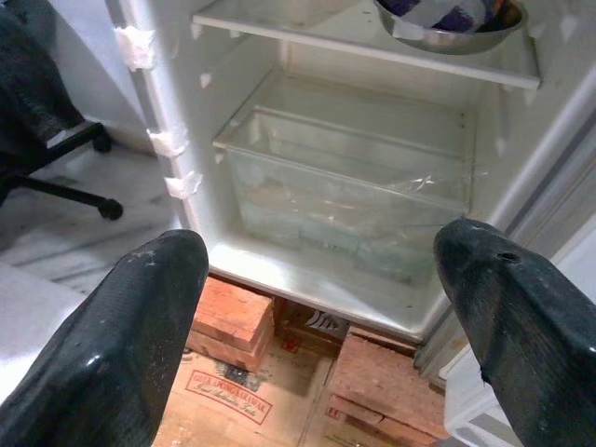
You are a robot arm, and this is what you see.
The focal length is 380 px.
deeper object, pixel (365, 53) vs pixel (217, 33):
pixel (217, 33)
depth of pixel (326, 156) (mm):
662
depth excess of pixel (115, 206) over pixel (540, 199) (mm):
709
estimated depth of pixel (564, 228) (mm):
293
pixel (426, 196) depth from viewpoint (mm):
502
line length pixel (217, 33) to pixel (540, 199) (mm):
434
